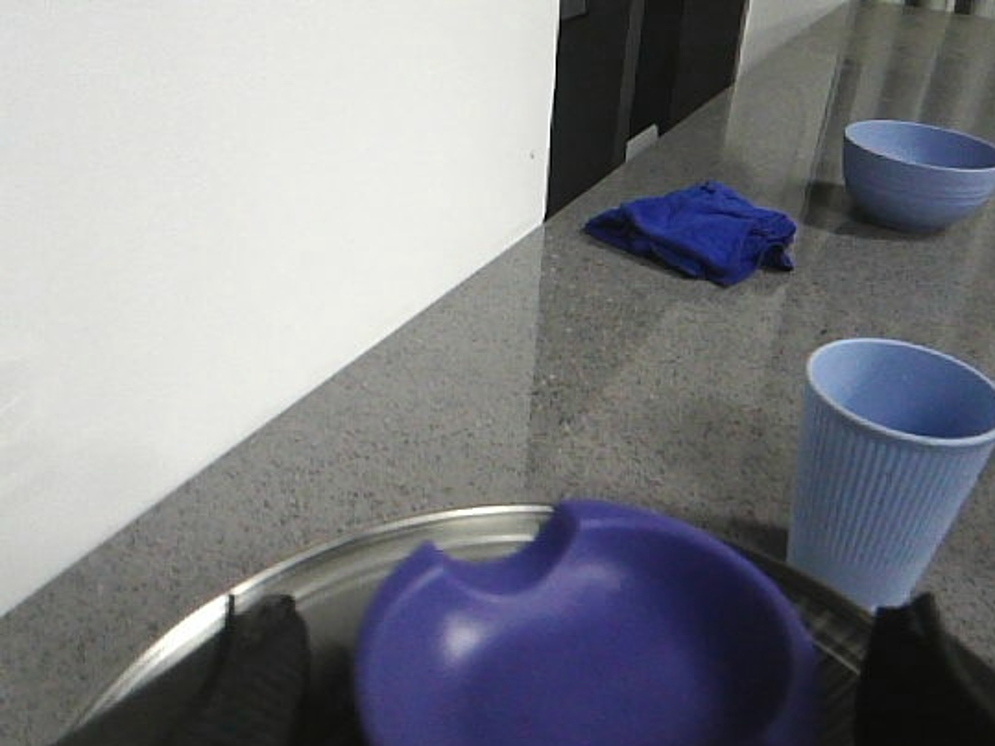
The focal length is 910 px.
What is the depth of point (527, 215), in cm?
76.4
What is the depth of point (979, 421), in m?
0.378
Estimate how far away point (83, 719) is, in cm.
16.4
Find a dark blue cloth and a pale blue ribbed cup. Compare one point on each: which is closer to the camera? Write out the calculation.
Dark blue cloth: pixel (704, 229), depth ~ 73.4 cm
Pale blue ribbed cup: pixel (912, 475), depth ~ 35.5 cm
Depths: 35.5 < 73.4
Closer: pale blue ribbed cup
